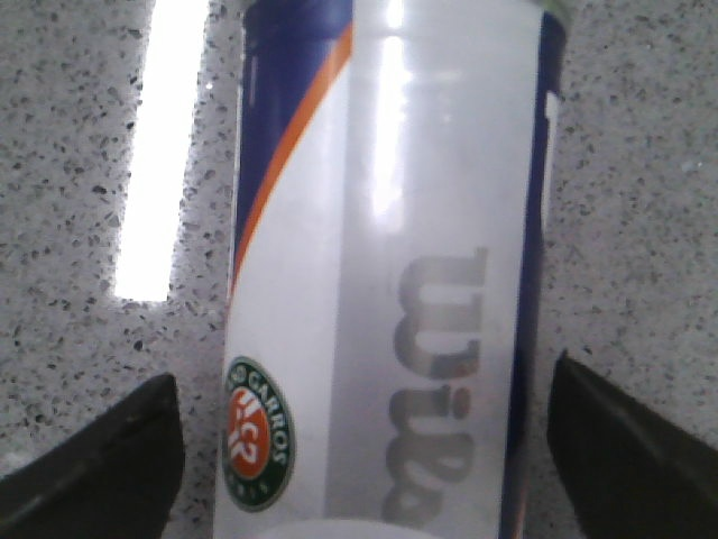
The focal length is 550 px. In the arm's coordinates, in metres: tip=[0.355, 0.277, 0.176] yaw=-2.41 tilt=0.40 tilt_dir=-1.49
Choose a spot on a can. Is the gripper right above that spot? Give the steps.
Can: pixel (397, 131)
Where the gripper would land: (369, 408)
Offset right in the image ~ -0.002 m
Offset up in the image ~ 0.053 m
Image right, in the arm's axes = (cos(yaw), sin(yaw)) = (cos(-2.41), sin(-2.41)) = (-0.744, -0.668)
Image up, in the arm's axes = (-sin(yaw), cos(yaw)) = (0.668, -0.744)
Move = offset right * image right + offset up * image up = -0.002 * (-0.744, -0.668) + 0.053 * (0.668, -0.744) = (0.037, -0.038) m
New position = tip + move = (0.355, 0.277) + (0.037, -0.038) = (0.392, 0.239) m
Length of the move = sqrt(0.037**2 + (-0.038)**2) = 0.053 m
Lined up (within 0.02 m)? 0.053 >= 0.02, so no
